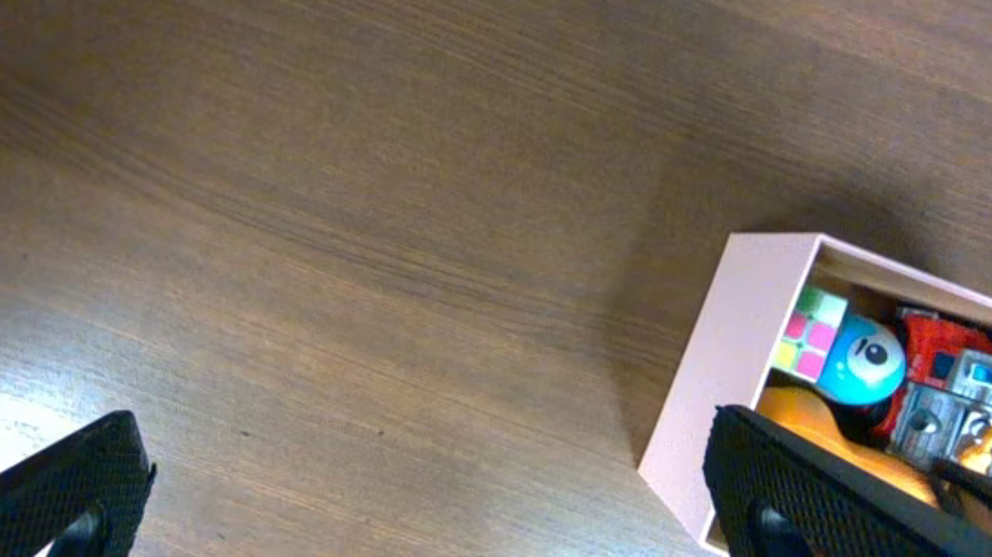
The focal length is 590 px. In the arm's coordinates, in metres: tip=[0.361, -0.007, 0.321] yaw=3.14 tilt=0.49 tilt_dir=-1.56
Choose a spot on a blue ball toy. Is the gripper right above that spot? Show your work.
Blue ball toy: at (860, 378)
Spot straight below the gripper: (435, 292)
Error right in the image: about 0.270 m
Error up in the image: about -0.049 m
Image right, in the arm's axes = (cos(yaw), sin(yaw)) = (cos(3.14), sin(3.14)) = (-1.000, 0.002)
Image up, in the arm's axes = (-sin(yaw), cos(yaw)) = (-0.002, -1.000)
Move = error right * image right + error up * image up = 0.270 * (-1.000, 0.002) + (-0.049) * (-0.002, -1.000) = (-0.270, 0.050) m
Goal = tip + move = (0.361, -0.007) + (-0.270, 0.050) = (0.091, 0.043) m
Distance to move = sqrt((-0.270)^2 + 0.050^2) = 0.275 m
Lined up (within 0.02 m)? 0.275 >= 0.02, so no
